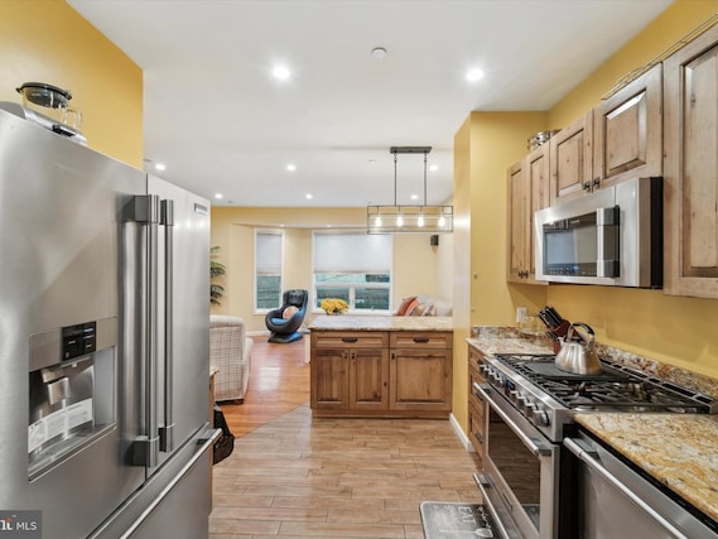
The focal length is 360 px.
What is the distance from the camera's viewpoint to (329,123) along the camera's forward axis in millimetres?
3191

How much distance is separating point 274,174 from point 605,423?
458 cm

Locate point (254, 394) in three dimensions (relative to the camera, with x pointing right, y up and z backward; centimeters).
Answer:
(-127, -152, -437)

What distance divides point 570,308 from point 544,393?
1.34 meters

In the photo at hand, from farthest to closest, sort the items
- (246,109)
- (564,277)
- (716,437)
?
1. (246,109)
2. (564,277)
3. (716,437)

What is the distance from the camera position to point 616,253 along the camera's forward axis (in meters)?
1.61

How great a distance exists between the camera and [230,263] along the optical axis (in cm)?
759

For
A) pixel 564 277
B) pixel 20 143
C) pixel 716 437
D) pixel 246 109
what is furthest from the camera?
pixel 246 109

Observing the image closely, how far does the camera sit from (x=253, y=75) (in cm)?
239

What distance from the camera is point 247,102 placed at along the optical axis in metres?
2.80

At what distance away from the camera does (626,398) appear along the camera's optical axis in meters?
1.55

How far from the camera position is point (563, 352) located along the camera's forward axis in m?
2.00

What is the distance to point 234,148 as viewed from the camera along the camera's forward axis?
389 centimetres

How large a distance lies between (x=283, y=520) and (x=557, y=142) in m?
2.88

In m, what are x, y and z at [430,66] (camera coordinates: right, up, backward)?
(0.45, 1.28, -2.28)

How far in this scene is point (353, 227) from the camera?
785 cm

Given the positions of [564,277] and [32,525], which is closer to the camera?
[32,525]

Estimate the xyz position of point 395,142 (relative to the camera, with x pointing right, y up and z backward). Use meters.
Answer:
(0.37, 1.31, -3.69)

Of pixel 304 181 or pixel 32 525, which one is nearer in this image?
pixel 32 525

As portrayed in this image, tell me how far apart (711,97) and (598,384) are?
4.14ft

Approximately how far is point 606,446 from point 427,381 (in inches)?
94.5

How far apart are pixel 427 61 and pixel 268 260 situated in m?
6.50

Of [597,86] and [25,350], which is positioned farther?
[597,86]
